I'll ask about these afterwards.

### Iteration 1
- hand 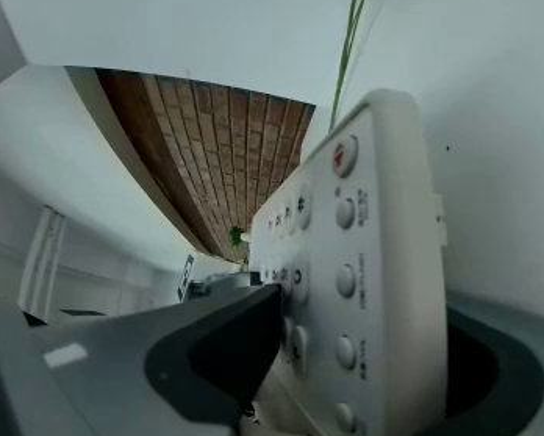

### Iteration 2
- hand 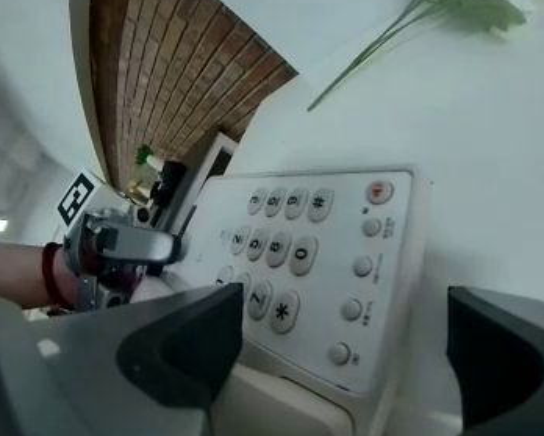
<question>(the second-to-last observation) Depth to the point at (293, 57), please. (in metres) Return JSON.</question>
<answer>{"result_m": 0.316}</answer>
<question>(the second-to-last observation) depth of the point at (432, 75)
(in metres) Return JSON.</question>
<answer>{"result_m": 0.102}</answer>
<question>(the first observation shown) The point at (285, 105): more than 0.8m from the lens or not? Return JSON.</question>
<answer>{"result": false}</answer>
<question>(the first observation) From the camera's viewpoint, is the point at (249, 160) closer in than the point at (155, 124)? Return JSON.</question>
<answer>{"result": false}</answer>
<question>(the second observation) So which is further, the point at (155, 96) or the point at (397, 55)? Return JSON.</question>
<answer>{"result": "point at (155, 96)"}</answer>
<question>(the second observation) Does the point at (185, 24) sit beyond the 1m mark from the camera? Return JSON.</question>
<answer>{"result": false}</answer>
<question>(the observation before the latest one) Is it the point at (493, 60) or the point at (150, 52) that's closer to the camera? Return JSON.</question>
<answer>{"result": "point at (493, 60)"}</answer>
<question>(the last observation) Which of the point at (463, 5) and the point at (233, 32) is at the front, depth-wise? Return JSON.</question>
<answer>{"result": "point at (463, 5)"}</answer>
